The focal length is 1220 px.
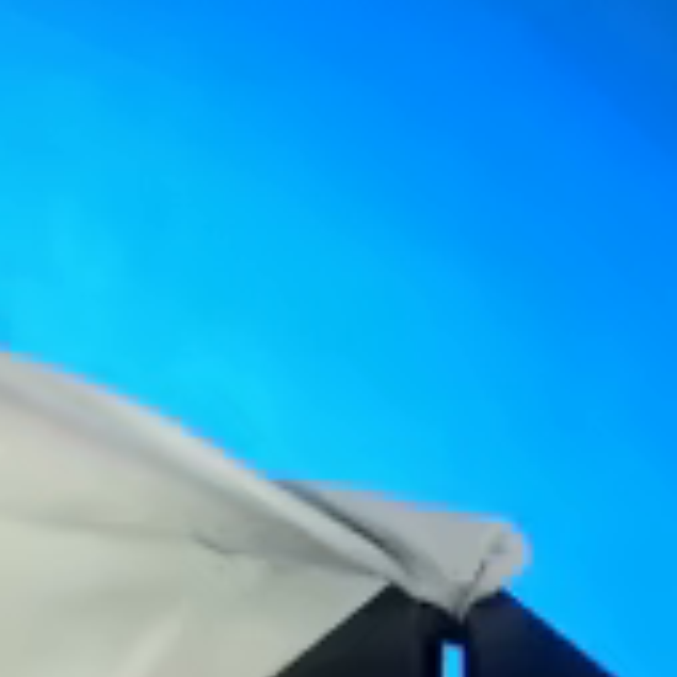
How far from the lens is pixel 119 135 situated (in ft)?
1.100

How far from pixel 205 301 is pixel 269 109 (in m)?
0.062

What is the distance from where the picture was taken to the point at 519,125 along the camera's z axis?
0.377 metres

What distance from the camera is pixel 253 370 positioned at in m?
0.330

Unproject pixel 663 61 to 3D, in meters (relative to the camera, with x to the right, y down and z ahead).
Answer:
(0.107, -0.091, 0.401)

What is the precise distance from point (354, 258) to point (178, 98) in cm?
6.7

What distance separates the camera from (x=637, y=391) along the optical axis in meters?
0.363

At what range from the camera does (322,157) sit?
0.353 metres

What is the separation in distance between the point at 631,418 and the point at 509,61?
118mm

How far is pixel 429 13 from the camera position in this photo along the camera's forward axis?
1.239ft

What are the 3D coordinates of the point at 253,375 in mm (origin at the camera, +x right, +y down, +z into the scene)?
(-23, 10, 330)

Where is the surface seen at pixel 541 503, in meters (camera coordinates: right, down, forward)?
(0.057, 0.047, 0.344)

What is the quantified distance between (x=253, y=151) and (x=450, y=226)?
0.062 m

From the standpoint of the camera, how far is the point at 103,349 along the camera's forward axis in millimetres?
319

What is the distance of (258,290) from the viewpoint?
13.24 inches

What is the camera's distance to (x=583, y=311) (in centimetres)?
36.5

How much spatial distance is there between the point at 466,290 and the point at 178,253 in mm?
85
